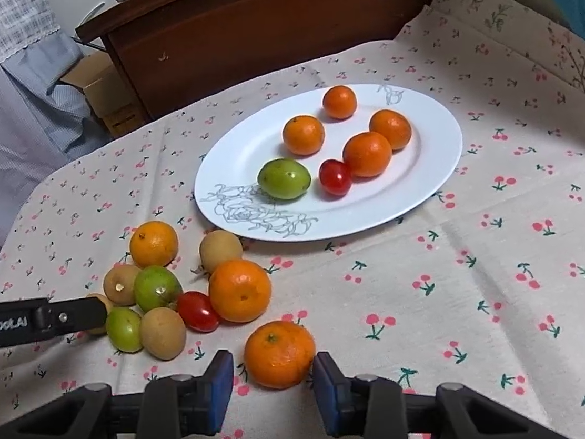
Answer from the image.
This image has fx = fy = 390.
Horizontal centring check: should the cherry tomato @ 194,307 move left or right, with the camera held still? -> right
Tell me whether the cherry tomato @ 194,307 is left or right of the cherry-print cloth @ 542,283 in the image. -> left
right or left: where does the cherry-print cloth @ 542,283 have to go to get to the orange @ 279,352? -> left
